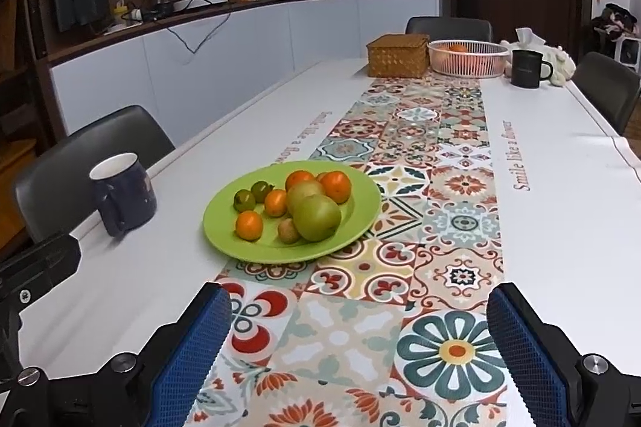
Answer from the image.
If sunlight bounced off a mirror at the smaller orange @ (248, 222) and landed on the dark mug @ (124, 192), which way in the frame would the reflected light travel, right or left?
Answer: Left
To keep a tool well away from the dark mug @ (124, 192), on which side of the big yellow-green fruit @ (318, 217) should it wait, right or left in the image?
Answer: Right
